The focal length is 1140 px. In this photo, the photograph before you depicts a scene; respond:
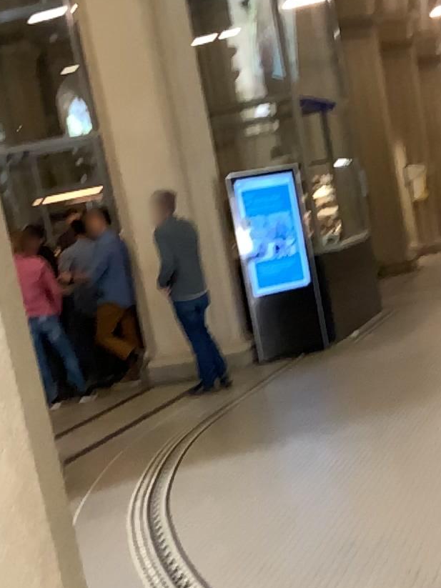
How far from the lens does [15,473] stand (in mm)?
2112

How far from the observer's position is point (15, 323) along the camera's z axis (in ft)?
7.16

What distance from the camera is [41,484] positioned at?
2.17 metres

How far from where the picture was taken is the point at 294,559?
465cm
